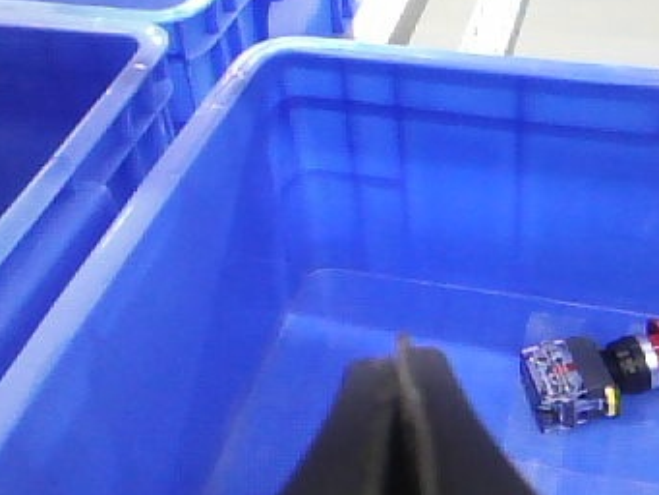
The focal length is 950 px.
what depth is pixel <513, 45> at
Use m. That's 0.802 metres.
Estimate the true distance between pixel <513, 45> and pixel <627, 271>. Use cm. roughly 34.1 centimetres
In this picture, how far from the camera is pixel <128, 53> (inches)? Looks like 20.4 inches.
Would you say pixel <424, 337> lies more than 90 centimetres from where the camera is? no
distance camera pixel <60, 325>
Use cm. Pixel <60, 325> sits about 36.2 centimetres away.
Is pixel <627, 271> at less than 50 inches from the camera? yes
